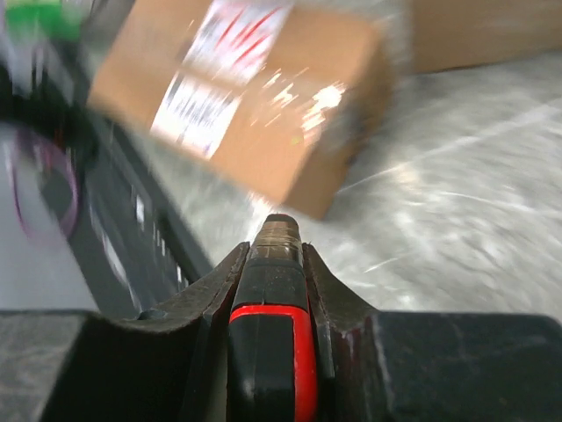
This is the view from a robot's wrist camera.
Question: Tell me the distance from the viewpoint to the spot at [452, 251]. Give it in cm. Digits only.
Answer: 28.1

Question: Estimate how far from the lens the spot at [431, 259] is. Give it in cm. Digits only.
Answer: 28.5

Question: Which one's nearer, the spot at [295, 150] or the spot at [209, 102]?
Answer: spot at [295, 150]

Question: The spot at [367, 76] closer than 40 centimetres to the lens?
Answer: Yes

Question: How far off is the spot at [488, 271] from whoever took this picture (cm)? Digits only.
Answer: 26.9

Question: In the actual world, the spot at [431, 259] is how far from the spot at [452, 251] (cm)? Digits only.
Answer: 1.8

